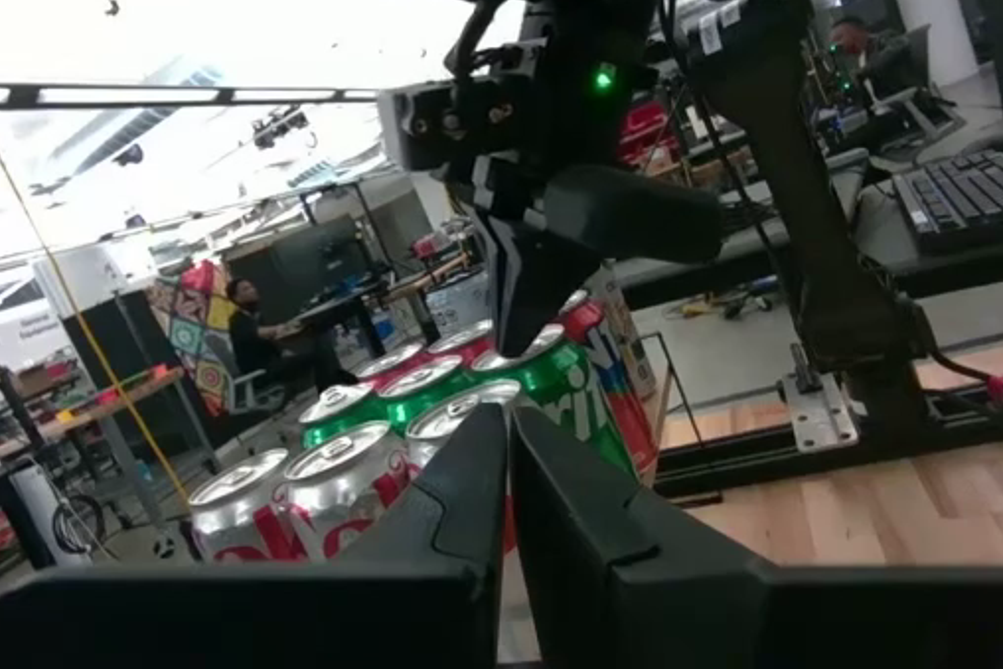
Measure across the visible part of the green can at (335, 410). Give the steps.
True size ~ 5.0 cm
Edge pixels: (300, 425), (375, 395)
Apparent size = sqrt((375 - 300)**2 + (425 - 395)**2) = 81 px
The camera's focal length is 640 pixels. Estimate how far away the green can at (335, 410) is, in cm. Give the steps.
Distance = focal length * true size / apparent size = 640 * 5.0 / 81 = 39.5 cm
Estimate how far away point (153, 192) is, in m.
4.727
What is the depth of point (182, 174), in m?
4.799
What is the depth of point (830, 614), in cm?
3.5
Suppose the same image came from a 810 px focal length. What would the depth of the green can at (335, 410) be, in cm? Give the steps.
Distance = focal length * true size / apparent size = 810 * 5.0 / 81 = 50.0 cm
